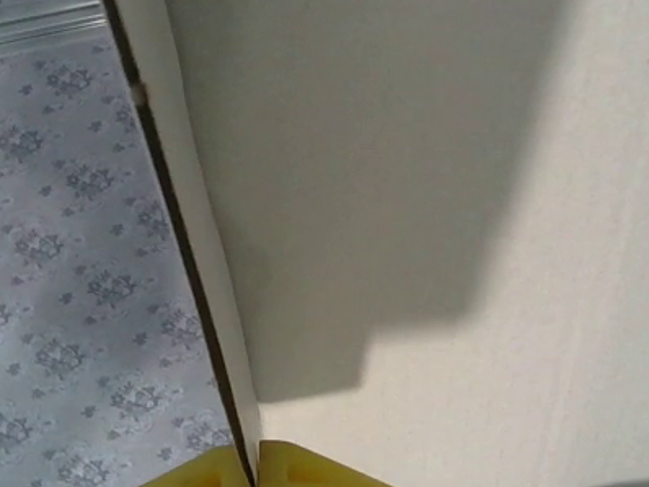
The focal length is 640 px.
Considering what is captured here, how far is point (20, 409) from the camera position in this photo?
599 millimetres

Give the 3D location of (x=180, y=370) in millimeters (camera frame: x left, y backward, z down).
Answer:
(146, -632, 129)

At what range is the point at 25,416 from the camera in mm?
599

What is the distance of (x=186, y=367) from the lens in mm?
633

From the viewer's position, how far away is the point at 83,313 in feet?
2.051

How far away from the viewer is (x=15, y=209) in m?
0.631

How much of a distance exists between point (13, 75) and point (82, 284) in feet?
0.793

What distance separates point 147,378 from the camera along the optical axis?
2.050ft

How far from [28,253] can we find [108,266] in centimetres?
8.4

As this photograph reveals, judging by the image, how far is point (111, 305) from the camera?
0.631m

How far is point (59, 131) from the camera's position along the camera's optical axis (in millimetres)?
651

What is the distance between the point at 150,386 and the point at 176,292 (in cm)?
9.8

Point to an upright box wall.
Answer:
(460, 173)

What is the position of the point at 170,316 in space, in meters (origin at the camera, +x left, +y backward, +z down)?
(0.158, -0.639, 0.075)

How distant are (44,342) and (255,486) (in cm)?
60.5
